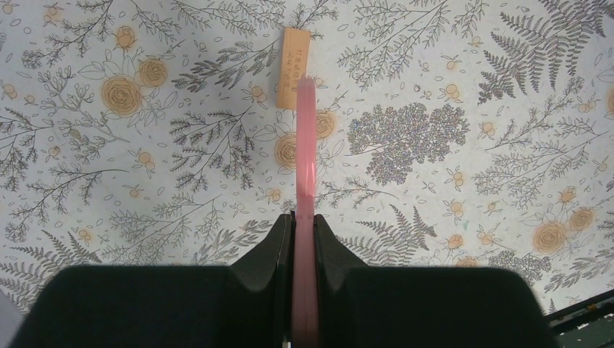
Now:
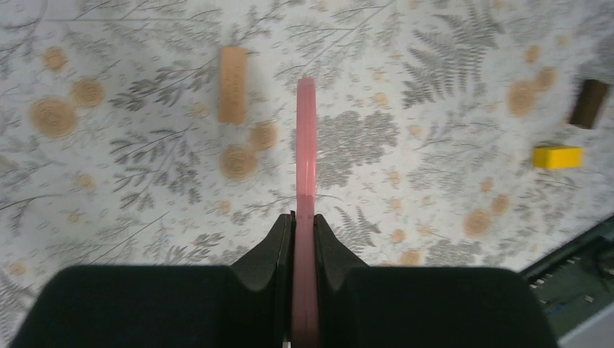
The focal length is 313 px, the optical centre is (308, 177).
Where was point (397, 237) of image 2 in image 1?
[453, 242]
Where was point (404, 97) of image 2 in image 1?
[479, 90]
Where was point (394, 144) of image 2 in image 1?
[462, 142]
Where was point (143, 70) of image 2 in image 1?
[205, 51]
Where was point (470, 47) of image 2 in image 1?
[568, 34]
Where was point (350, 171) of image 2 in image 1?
[409, 168]
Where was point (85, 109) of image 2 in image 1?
[150, 88]
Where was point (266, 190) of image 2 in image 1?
[319, 181]
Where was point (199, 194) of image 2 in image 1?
[251, 180]
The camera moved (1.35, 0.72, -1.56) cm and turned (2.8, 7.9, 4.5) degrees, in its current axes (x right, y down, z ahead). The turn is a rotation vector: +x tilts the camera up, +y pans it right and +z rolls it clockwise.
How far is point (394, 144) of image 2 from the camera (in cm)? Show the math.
In image 1: (462, 142)
Lens distortion: small
With the camera's turn undone = (462, 142) rotated by (-2.8, -7.9, -4.5) degrees = (409, 149)
Disparity in x = 409 - 394 = 15 px
Pixels from centre = 409 - 308 = 101 px
Depth = (focal length * move right - pixels from centre * move ahead) / disparity = (313 * 1.35 - 101 * (-1.56)) / 15 = (422.55 - (-157.56)) / 15 = 580.11 / 15 = 38.7 cm
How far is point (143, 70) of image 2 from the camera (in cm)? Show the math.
In image 1: (205, 51)
Lens distortion: small
With the camera's turn undone = (205, 51) rotated by (-2.8, -7.9, -4.5) degrees = (147, 72)
Disparity in x = 147 - 143 = 4 px, too small to triangulate
Depth by eye ~ 30.9 cm
